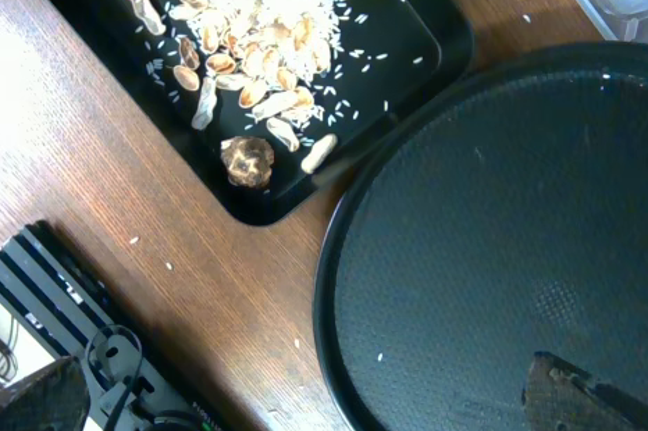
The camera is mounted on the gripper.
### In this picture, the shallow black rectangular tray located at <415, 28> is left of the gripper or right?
Right

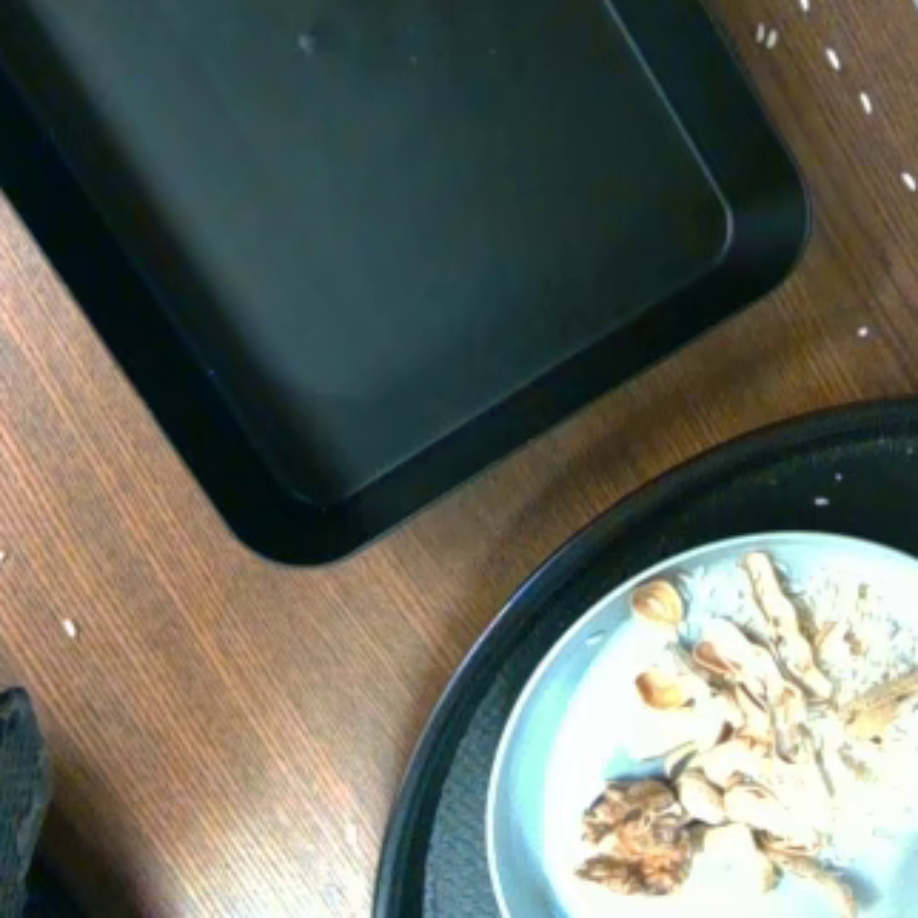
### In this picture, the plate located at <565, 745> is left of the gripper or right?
Right

